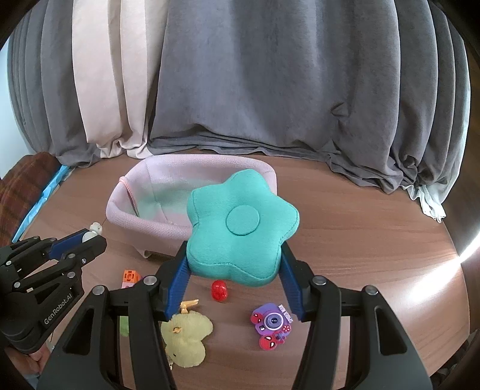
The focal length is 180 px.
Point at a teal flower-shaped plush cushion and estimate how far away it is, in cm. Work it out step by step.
Position in the image: (242, 224)
Endpoints: (188, 215), (291, 235)
Size in the image = sqrt((291 - 188)**2 + (235 - 215)**2) = 105 px
Physical size ~ 6.6 cm
Distance from the camera = focal length * physical size / size in the image = 180 * 6.6 / 105 = 11.3 cm
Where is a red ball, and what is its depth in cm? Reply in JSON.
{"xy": [219, 286], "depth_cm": 21.8}
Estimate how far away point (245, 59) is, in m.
0.36
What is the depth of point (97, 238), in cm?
14.0
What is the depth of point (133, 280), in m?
0.21
